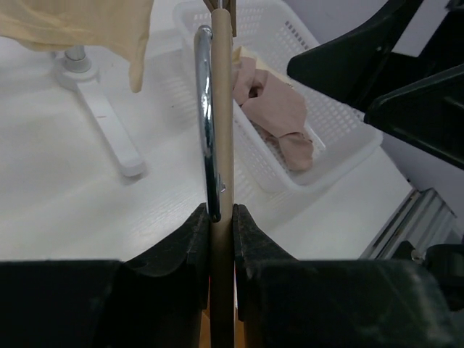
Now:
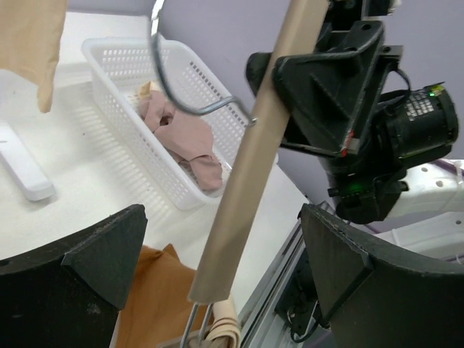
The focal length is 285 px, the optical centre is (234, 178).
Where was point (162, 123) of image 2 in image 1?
[250, 95]
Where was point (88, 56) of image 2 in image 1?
[178, 22]
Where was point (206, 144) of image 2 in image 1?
[298, 120]
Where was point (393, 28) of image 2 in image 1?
out of view
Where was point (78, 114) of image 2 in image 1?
[168, 86]
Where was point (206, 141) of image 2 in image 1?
[298, 116]
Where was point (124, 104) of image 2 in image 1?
hidden
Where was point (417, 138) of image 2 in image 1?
moved
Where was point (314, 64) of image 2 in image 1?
moved
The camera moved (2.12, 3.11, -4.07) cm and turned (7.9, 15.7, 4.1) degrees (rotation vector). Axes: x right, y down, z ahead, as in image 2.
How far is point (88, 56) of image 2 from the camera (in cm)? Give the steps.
Same point in image 1: (178, 22)
Lens distortion: small
Without the rotation = (178, 22) rotated by (-7.9, -15.7, -4.1) degrees = (86, 65)
Parallax in y = 65 - 56 = 9 px, too small to triangulate
Depth by eye ≈ 43.1 cm
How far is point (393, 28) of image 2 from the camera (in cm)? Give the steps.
Same point in image 1: out of view, so can't triangulate
Depth by eye ≈ 57.3 cm
